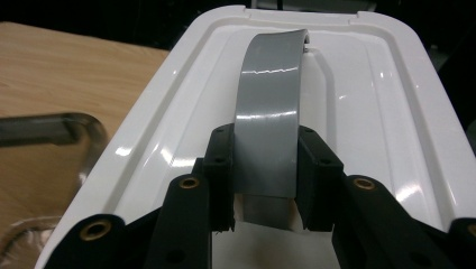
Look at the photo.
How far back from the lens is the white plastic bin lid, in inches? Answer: 6.3 in
